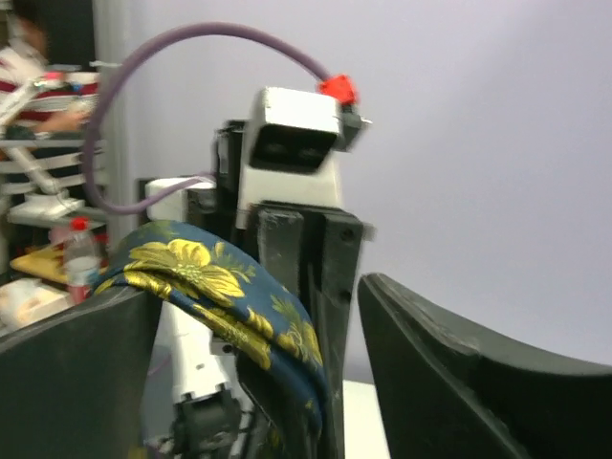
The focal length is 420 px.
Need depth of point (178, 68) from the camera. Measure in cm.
Close to 65.9 cm.
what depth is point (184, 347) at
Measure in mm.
That's 536 mm.
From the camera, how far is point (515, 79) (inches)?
Somewhere near 24.9 in.
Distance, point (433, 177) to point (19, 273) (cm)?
Looks like 101.7 cm.
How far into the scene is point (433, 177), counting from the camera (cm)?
Looks like 69.5 cm.
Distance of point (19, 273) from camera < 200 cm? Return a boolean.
true
